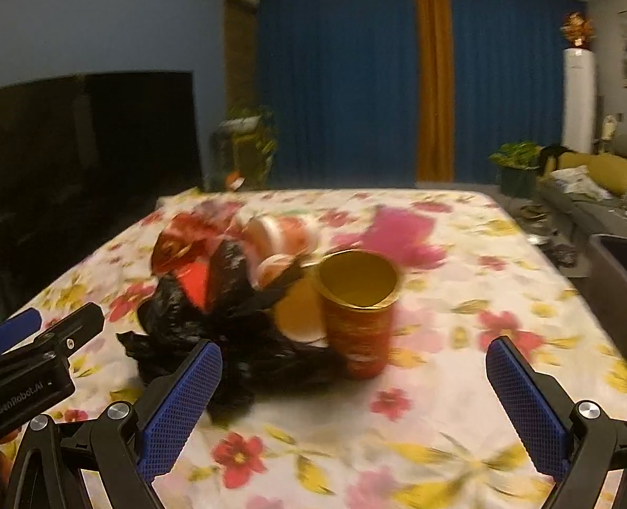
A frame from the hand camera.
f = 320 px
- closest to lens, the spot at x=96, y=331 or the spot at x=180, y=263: the spot at x=96, y=331
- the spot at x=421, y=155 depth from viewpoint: 3.084 meters
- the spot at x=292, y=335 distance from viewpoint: 0.287 meters
